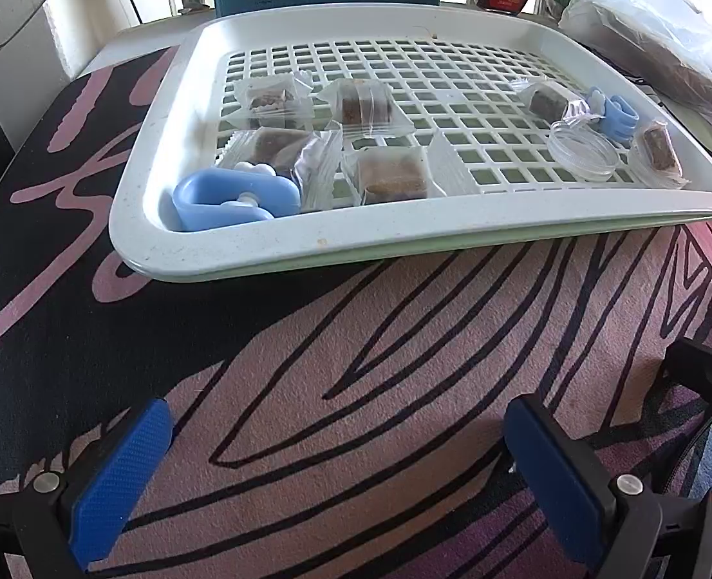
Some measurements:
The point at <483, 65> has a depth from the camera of 0.244 m.
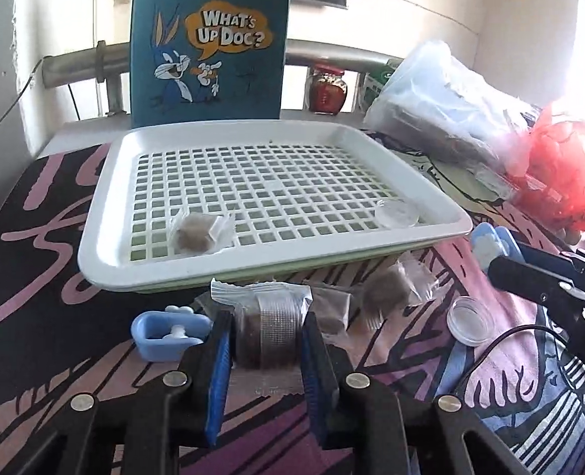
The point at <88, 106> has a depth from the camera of 0.654 m.
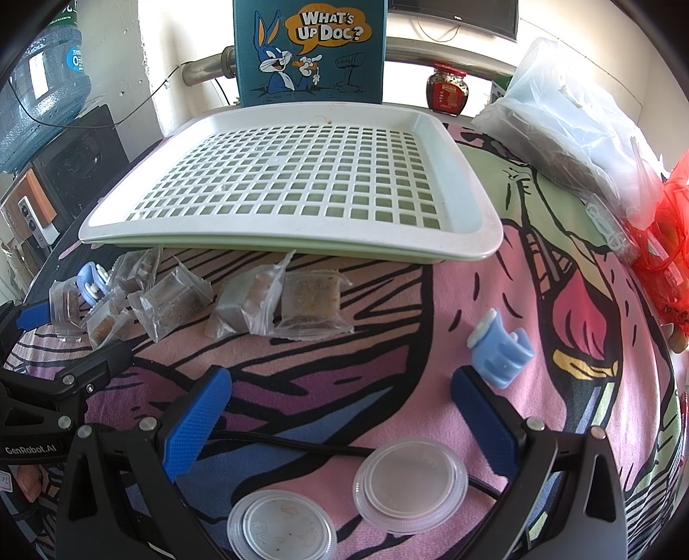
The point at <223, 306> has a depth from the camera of 0.113 m.
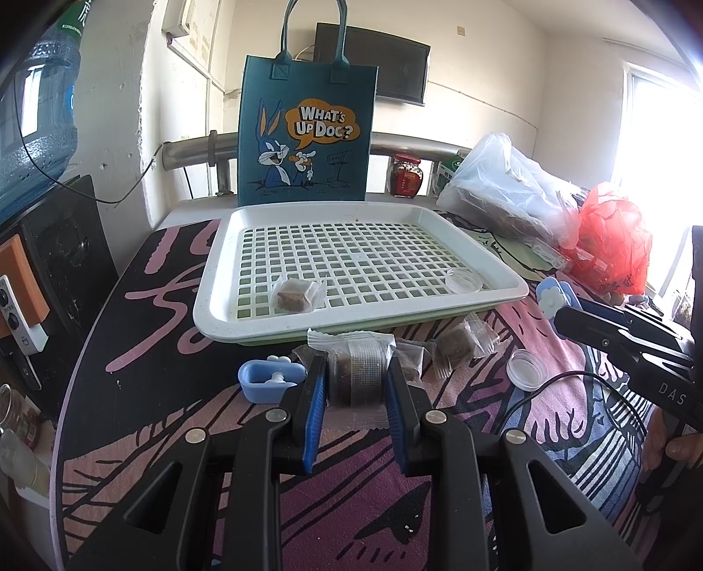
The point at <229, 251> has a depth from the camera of 0.260 m.
